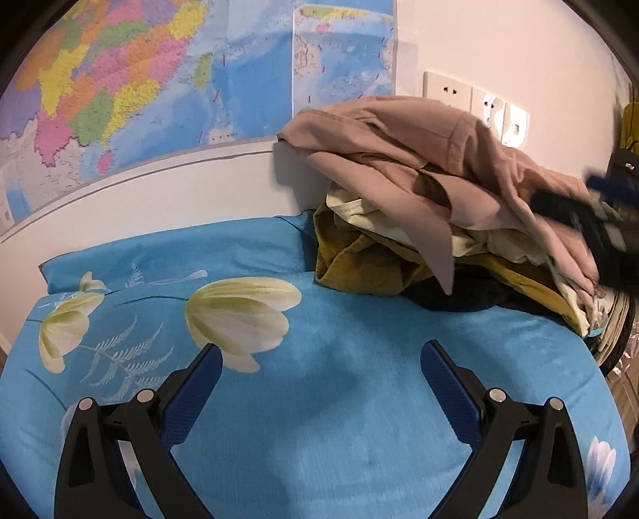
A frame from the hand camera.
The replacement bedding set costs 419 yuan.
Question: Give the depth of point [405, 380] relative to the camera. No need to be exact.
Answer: 19 centimetres

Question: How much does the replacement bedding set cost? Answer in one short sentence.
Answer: The replacement bedding set costs 419 yuan.

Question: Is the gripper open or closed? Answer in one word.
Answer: Open

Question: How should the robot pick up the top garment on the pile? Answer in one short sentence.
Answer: Pinch a loose fold of it and lift slowly so the clothes underneath don't get dragged along.

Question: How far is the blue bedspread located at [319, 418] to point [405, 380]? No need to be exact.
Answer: 8 centimetres

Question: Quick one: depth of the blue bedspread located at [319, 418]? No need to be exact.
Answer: 17 centimetres

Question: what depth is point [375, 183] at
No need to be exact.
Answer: 20 centimetres

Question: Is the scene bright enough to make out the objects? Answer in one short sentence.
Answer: Yes, the scene is well lit and the main objects are easy to see.

